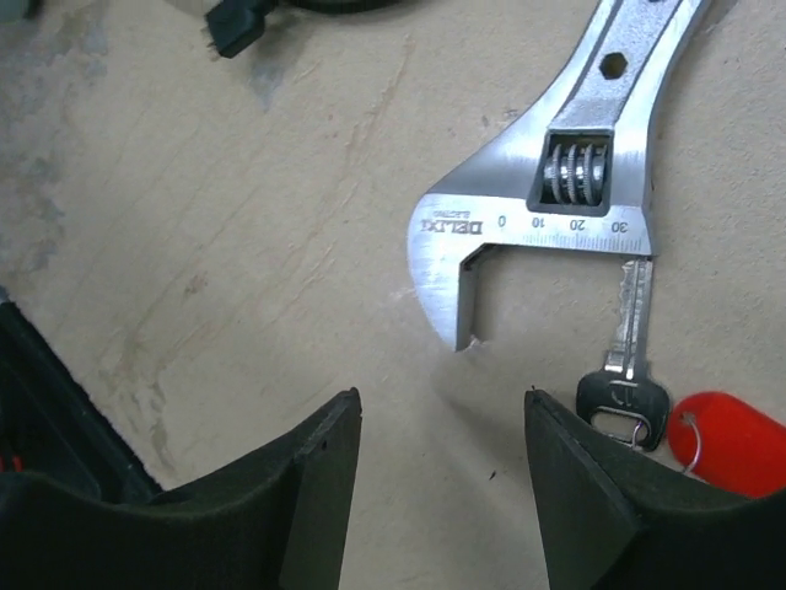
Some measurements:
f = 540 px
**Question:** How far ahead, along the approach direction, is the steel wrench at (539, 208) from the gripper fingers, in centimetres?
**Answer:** 2.8 centimetres.

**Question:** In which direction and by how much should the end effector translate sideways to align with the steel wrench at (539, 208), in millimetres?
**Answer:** 25 millimetres right.

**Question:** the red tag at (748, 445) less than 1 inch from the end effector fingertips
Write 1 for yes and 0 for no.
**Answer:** 0

